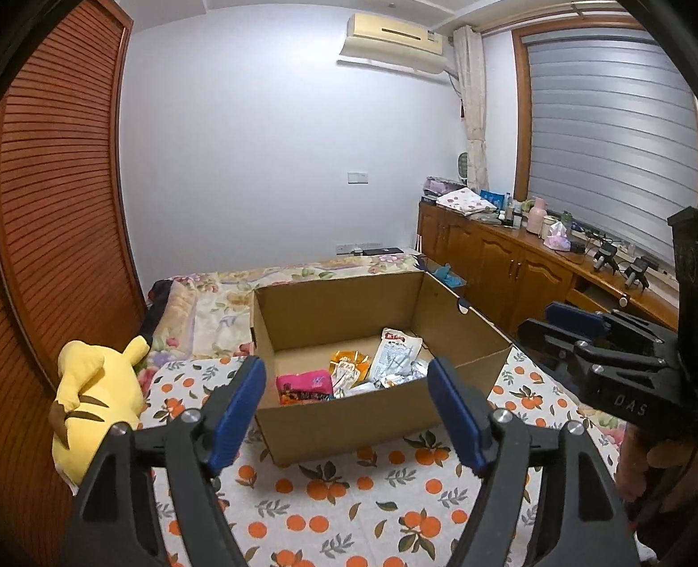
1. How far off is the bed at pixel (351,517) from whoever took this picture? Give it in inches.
8.4 inches
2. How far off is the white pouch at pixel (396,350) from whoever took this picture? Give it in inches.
18.1 inches
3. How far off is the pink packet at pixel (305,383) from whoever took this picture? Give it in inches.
13.2 inches
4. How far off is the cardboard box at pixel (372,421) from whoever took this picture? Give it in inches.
10.5 inches
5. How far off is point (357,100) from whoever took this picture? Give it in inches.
71.5 inches
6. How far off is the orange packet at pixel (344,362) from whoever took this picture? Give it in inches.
16.7 inches
